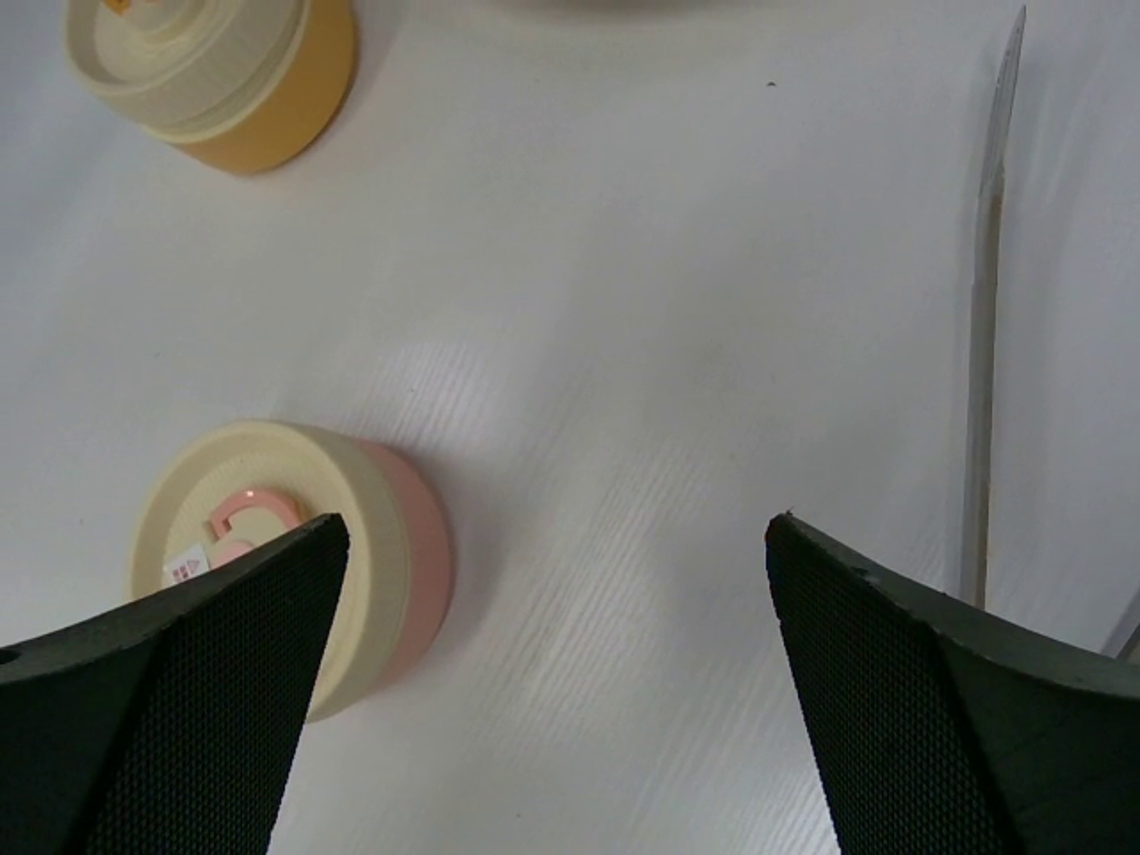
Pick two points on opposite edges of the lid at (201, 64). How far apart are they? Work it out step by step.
Actual span ≈ 9.2 cm
Endpoints: (73, 64), (275, 64)
Apparent span = 275 - 73 = 202 px
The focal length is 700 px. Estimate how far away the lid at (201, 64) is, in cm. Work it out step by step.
Depth = focal length × actual span / apparent span = 700 × 9.2 / 202 = 31.9 cm
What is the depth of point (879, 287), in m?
0.249
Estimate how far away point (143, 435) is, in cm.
36.1
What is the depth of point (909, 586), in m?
0.104
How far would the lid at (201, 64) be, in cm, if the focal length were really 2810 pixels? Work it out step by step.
Depth = focal length × actual span / apparent span = 2810 × 9.2 / 202 = 128.0 cm
